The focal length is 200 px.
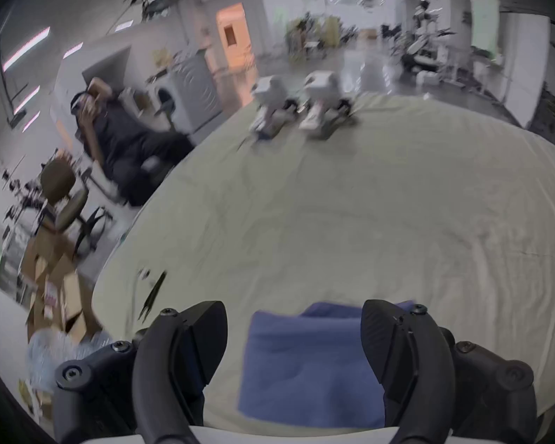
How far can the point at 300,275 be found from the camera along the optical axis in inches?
12.64

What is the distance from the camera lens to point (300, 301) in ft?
0.96

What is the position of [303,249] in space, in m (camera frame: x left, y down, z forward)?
(-0.046, 0.049, 0.350)

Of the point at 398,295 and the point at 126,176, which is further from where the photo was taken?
the point at 126,176

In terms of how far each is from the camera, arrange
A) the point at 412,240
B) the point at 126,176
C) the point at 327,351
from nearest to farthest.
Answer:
the point at 327,351 < the point at 412,240 < the point at 126,176

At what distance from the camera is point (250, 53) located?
193.14 inches

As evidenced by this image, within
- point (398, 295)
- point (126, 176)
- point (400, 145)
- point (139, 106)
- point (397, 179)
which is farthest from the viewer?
point (139, 106)

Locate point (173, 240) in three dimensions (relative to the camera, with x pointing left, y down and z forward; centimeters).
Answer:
(24.8, 4.6, 43.6)

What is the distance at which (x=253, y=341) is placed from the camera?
0.814 ft

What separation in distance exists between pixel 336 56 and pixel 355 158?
547.8 centimetres

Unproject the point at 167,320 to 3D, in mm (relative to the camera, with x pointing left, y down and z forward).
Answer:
(51, 45, 75)

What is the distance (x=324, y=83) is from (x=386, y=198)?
1.263 ft

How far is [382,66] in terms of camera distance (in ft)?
9.45

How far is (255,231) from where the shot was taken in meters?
0.40

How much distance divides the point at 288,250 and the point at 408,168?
363 mm

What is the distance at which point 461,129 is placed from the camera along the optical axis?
0.47m

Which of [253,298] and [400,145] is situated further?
[400,145]

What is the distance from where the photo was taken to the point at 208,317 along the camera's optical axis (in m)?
0.09

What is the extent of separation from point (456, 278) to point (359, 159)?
363 millimetres

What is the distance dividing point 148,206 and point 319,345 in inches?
23.70

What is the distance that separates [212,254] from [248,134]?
19.29 inches

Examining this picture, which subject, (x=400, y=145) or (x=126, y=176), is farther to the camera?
(x=126, y=176)

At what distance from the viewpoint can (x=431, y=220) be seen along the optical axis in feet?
1.04
